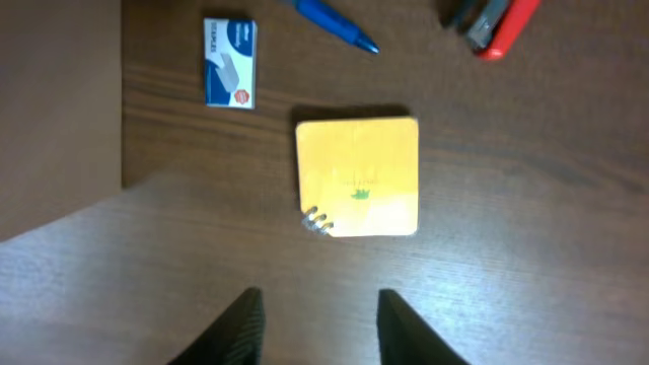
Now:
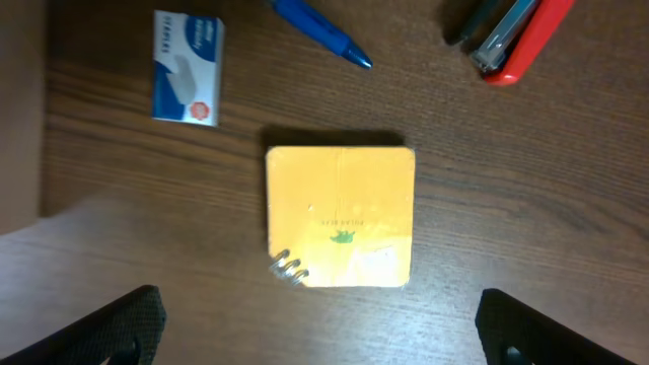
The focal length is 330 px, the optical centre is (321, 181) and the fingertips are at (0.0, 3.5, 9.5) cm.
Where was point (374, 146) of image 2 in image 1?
[384, 118]
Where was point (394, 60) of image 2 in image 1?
[398, 45]
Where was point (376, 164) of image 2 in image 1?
[386, 133]
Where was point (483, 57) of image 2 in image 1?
[473, 37]
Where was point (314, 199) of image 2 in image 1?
[336, 164]
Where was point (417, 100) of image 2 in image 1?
[419, 78]
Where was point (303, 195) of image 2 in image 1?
[327, 161]
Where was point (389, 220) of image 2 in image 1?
[399, 179]
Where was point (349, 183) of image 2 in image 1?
[363, 149]
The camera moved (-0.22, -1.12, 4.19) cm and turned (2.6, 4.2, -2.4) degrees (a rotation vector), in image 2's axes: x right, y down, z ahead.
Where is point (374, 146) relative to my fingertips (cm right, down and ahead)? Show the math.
Match in image 1: (384, 118)
Lens distortion: small
Without the rotation = (384, 118) rotated by (-2.6, -4.2, 2.4) degrees = (361, 136)
Shift in x = 361 - 374 = -13 px
Pixels from centre = 361 - 321 = 40 px
Depth = (focal length * move right - pixels from centre * move ahead) / shift = (330 * (-0.22) - 40 * 4.19) / (-13) = (-72.6 - 167.6) / (-13) = -240.2 / (-13) = 18.5 cm
Right of the camera = (x - centre x) * depth / focal length = (374 - 321) * 18.5 / 330 = 3.0 cm
Down from the camera = (y - centre y) * depth / focal length = (146 - 181) * 18.5 / 330 = -2.0 cm
Offset = (right, down, depth) - fingertips = (3.0, -2.0, 18.5) - (0.0, 3.5, 9.5) = (3.0, -5.5, 9.0) cm
Between the fingers? no
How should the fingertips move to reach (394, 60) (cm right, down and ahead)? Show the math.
Match in image 1: (398, 45)
Lens distortion: small
Without the rotation = (398, 45) rotated by (-2.6, -4.2, 2.4) degrees = (377, 67)
Shift in x = 377 - 394 = -17 px
Pixels from centre = 377 - 321 = 56 px
Depth = (focal length * move right - pixels from centre * move ahead) / shift = (330 * (-0.22) - 56 * 4.19) / (-17) = (-72.6 - 234.64) / (-17) = -307.24 / (-17) = 18.1 cm
Right of the camera = (x - centre x) * depth / focal length = (394 - 321) * 18.1 / 330 = 4.0 cm
Down from the camera = (y - centre y) * depth / focal length = (60 - 181) * 18.1 / 330 = -6.6 cm
Offset = (right, down, depth) - fingertips = (4.0, -6.6, 18.1) - (0.0, 3.5, 9.5) = (4.0, -10.1, 8.6) cm
Between the fingers? no
